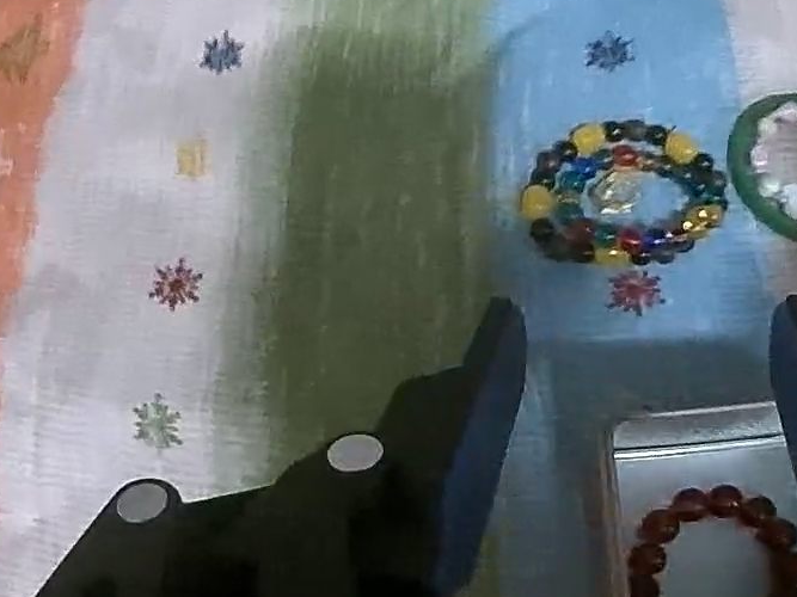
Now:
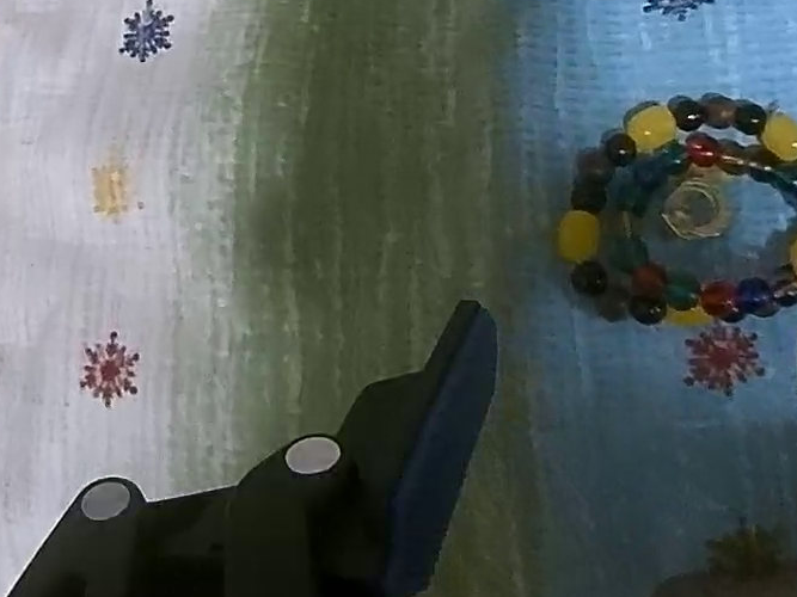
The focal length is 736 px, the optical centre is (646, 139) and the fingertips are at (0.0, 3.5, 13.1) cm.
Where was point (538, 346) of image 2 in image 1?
[504, 273]
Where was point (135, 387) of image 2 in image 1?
[197, 297]
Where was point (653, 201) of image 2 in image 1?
[588, 185]
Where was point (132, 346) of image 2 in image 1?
[197, 268]
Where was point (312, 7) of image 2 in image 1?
[351, 47]
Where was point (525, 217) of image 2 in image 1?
[500, 189]
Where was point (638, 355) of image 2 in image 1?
[575, 284]
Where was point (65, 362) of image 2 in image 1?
[135, 282]
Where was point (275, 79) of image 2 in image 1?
[323, 93]
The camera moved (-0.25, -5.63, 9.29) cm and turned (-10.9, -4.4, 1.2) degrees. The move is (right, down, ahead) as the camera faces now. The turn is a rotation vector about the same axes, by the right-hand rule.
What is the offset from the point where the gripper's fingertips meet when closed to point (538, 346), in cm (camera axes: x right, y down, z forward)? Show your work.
Same point in image 1: (504, 273)
Lens distortion: small
Without the rotation = (504, 273) rotated by (10.9, 4.4, -1.2) degrees = (565, 133)
Parallax in y = 133 - 346 = -213 px
Pixels from centre = 133 - 139 = -6 px
Depth = (focal length · move down - pixels from centre · move ahead) / parallax = (736 · (-5.63) - (-6) · 9.29) / (-213) = (-4143.68 - (-55.74)) / (-213) = -4087.94 / (-213) = 19.2 cm
Right of the camera ≈ -2.9 cm
Down from the camera ≈ 5.6 cm
Offset = (right, down, depth) - fingertips = (-2.9, 5.6, 19.2) - (0.0, 3.5, 13.1) = (-2.9, 2.1, 6.1) cm
Between the fingers? no
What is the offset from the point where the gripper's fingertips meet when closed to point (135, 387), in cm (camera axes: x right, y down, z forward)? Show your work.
Same point in image 1: (197, 297)
Lens distortion: too large to triangulate
Estimated depth ≈ 17.0 cm
Right of the camera ≈ -15.1 cm
Down from the camera ≈ 7.3 cm
Offset = (right, down, depth) - fingertips = (-15.1, 7.3, 17.0) - (0.0, 3.5, 13.1) = (-15.1, 3.8, 3.9) cm
Between the fingers? no
